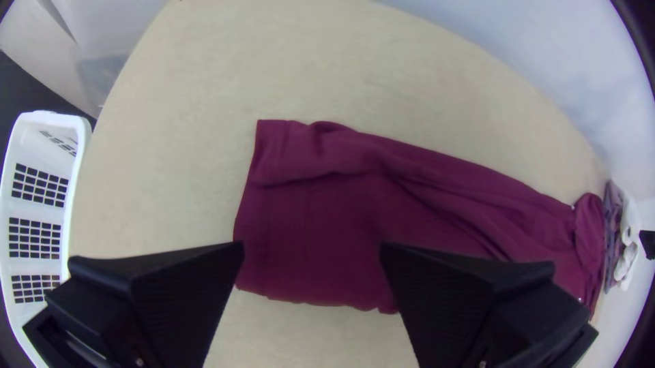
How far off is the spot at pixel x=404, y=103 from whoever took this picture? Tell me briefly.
Maybe 192 millimetres.

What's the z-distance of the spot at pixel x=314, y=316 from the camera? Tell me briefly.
Roughly 160 millimetres from the viewpoint.

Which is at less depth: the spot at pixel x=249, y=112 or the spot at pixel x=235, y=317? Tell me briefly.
The spot at pixel x=235, y=317.

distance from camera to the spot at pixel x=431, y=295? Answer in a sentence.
The depth is 65 millimetres.

